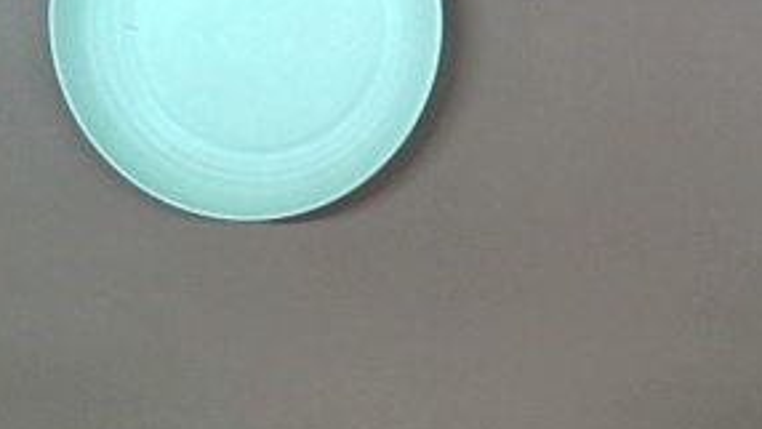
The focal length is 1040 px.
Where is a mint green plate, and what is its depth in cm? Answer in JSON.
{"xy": [246, 14], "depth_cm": 60.5}
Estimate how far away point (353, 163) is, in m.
0.60
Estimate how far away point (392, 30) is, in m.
0.60
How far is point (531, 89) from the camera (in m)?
0.60
